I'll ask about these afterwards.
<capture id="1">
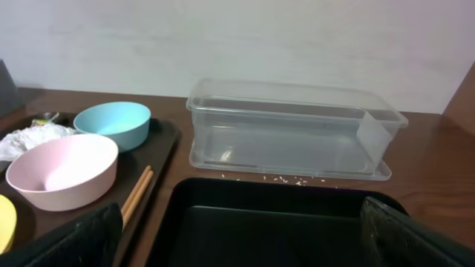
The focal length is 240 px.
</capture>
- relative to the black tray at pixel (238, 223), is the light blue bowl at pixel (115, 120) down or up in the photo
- Up
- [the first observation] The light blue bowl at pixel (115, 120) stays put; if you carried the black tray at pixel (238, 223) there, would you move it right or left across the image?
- Left
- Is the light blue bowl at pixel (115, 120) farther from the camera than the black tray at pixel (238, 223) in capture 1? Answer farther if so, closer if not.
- Farther
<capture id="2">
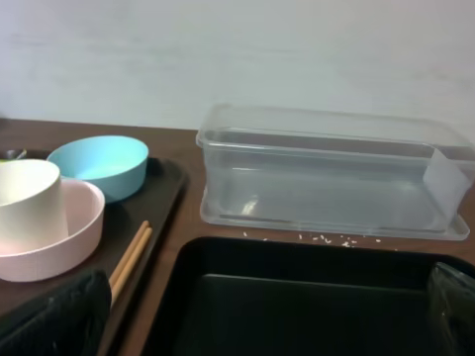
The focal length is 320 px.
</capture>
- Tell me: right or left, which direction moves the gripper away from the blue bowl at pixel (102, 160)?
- Right
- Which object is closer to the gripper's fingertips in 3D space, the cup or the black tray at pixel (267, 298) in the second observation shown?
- The black tray
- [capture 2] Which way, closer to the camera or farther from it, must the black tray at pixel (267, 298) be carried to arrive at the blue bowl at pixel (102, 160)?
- Farther
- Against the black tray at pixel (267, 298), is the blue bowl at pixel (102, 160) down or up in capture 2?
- Up
